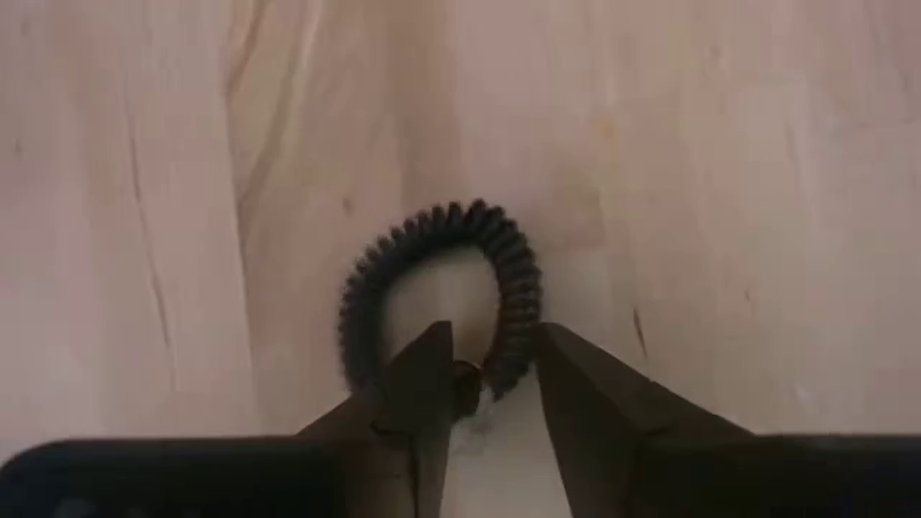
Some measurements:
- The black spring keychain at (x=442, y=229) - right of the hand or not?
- No
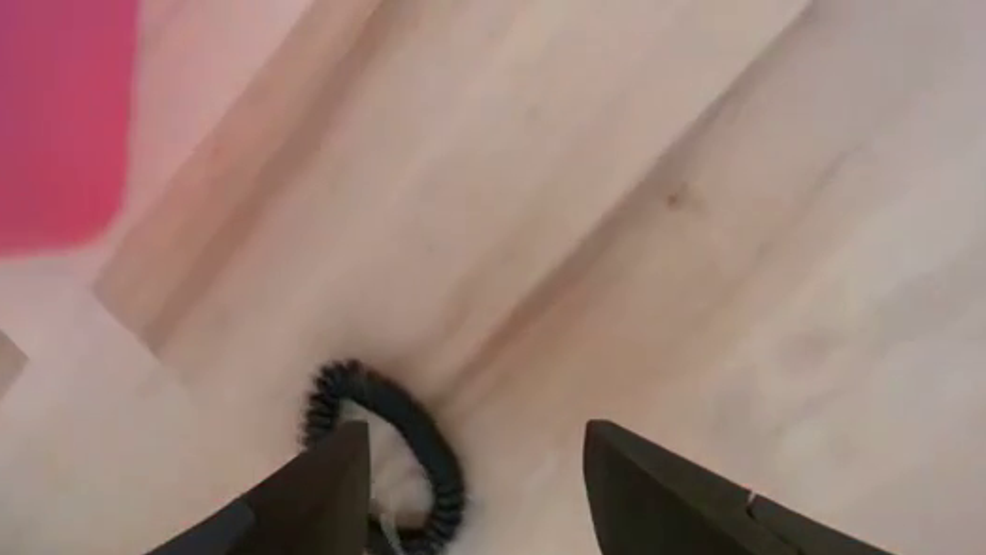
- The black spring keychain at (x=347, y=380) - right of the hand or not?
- No
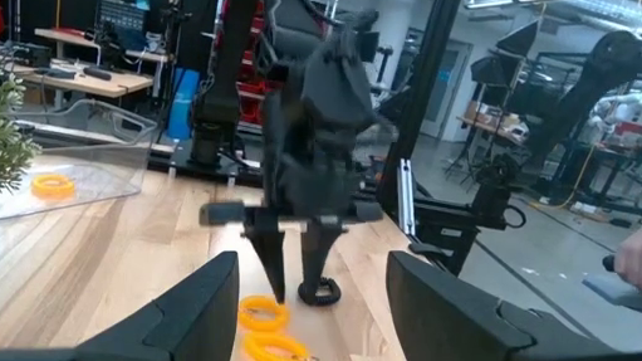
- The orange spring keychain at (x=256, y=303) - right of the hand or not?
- No
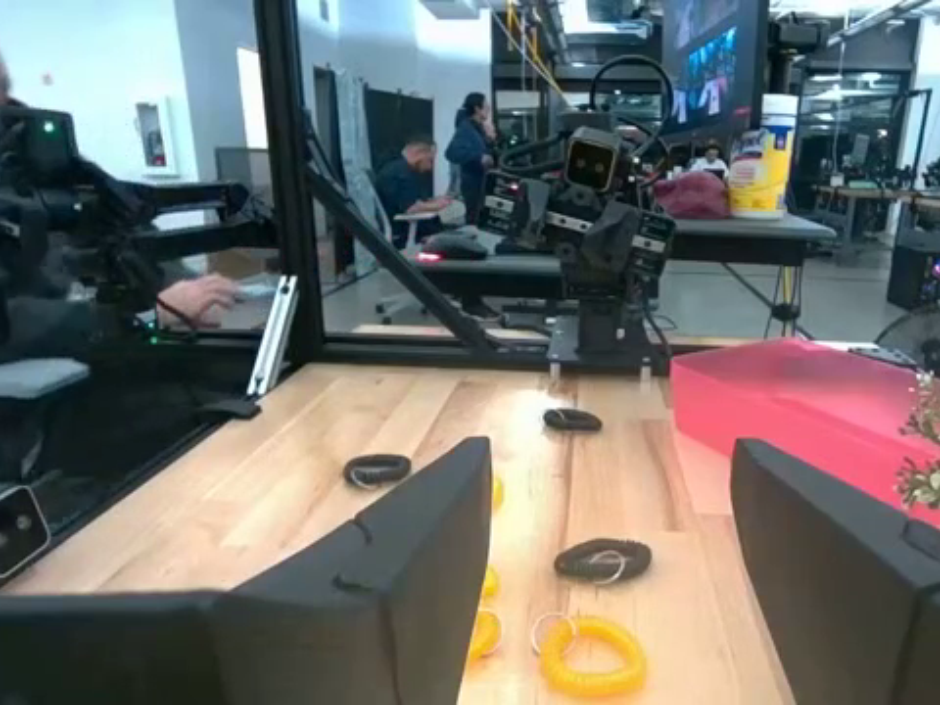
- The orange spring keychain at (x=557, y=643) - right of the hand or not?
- No
